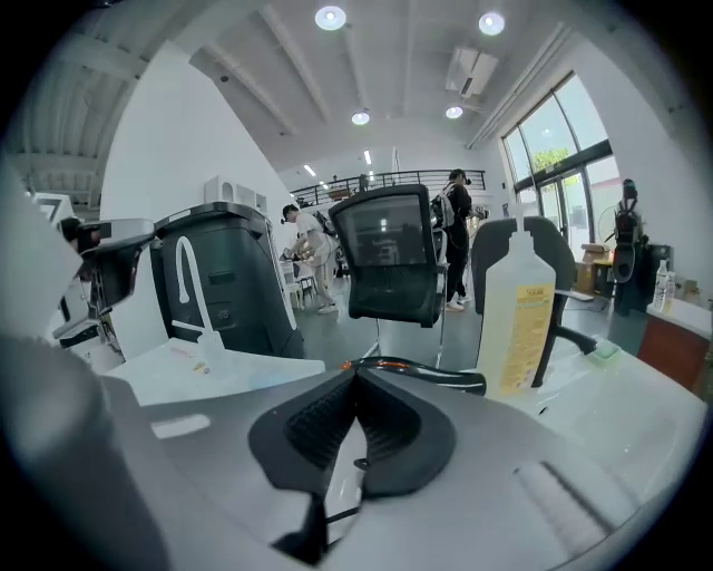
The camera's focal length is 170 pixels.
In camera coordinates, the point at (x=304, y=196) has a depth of 554 cm.
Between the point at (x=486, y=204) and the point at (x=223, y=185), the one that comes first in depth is the point at (x=223, y=185).
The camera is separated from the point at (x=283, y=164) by 494 cm.
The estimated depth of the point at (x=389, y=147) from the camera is 450 cm.
